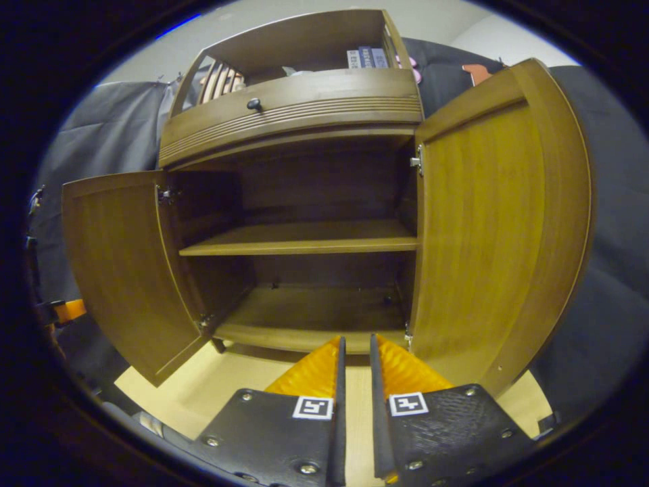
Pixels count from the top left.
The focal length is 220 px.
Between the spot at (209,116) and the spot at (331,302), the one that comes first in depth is the spot at (209,116).
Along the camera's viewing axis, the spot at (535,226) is 7.2 cm out.
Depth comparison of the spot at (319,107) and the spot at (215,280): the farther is the spot at (215,280).
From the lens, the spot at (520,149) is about 7.2 cm away.
